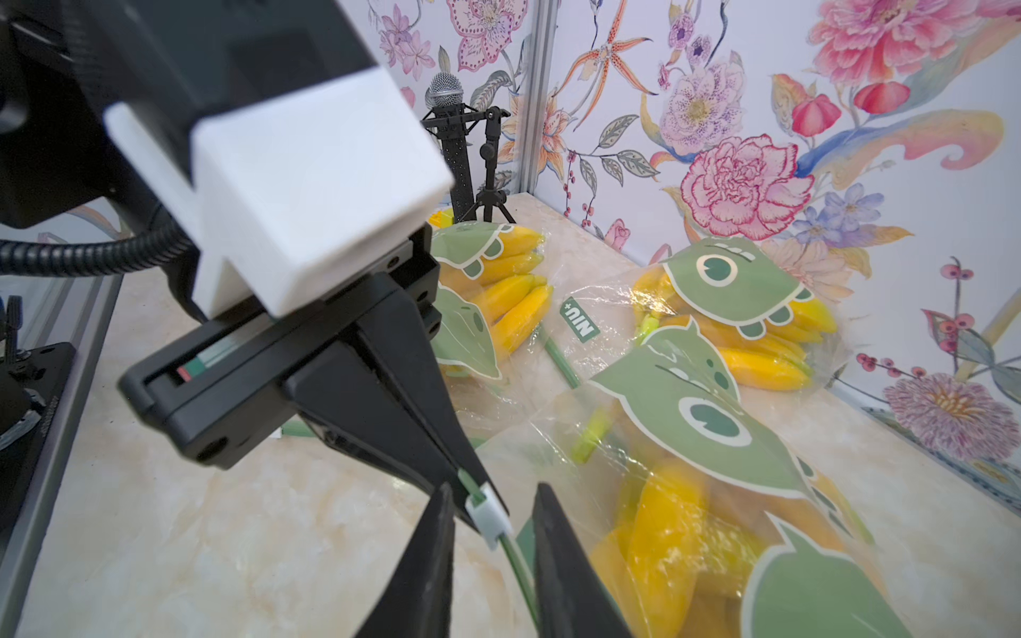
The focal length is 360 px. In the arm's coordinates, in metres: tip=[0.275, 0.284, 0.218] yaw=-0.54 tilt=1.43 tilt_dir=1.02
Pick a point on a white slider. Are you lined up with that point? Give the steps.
White slider: at (485, 516)
Spot straight below the gripper: (496, 538)
Offset right in the picture ≈ -0.004 m
Offset up in the picture ≈ 0.005 m
Picture right, in the arm's axes = (cos(yaw), sin(yaw)) = (cos(-0.54), sin(-0.54)) = (0.858, -0.514)
Picture up, in the arm's axes = (-sin(yaw), cos(yaw)) = (0.514, 0.858)
Move = offset right · picture right + offset up · picture up = -0.004 · (0.858, -0.514) + 0.005 · (0.514, 0.858) = (-0.001, 0.006) m
Target = tip + move = (0.275, 0.284) + (-0.001, 0.006) = (0.274, 0.290) m
Distance to move = √((-0.001)² + 0.006²) = 0.006 m
Lined up (within 0.02 m)? 0.006 < 0.02, so yes
